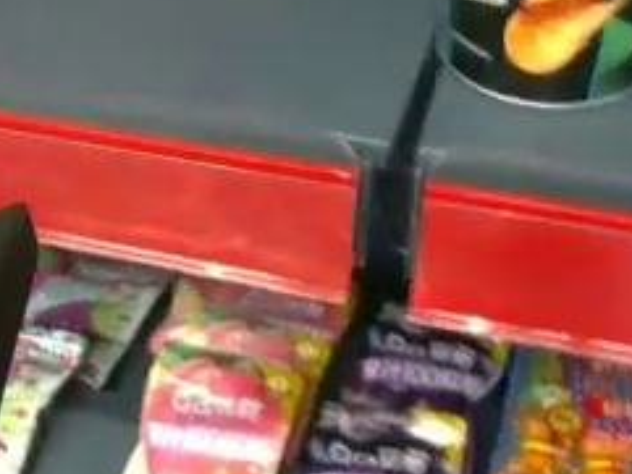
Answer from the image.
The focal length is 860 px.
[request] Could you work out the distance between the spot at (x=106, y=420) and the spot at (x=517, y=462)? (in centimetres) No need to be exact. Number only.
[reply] 29
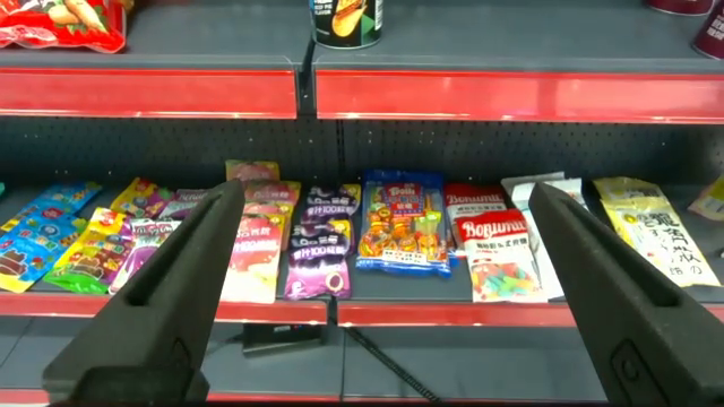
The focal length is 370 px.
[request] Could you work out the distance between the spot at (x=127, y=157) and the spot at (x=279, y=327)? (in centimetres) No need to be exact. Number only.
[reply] 50
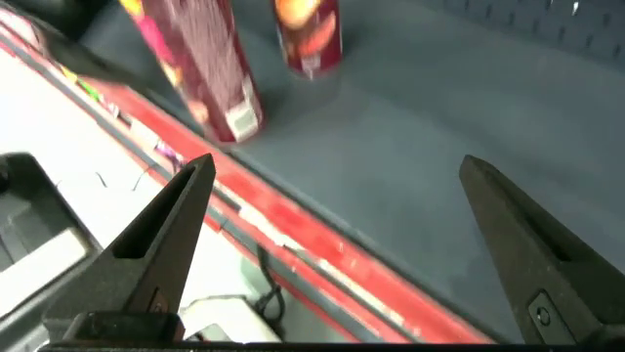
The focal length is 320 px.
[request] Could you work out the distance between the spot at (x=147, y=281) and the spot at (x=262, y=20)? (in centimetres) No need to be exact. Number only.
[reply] 39
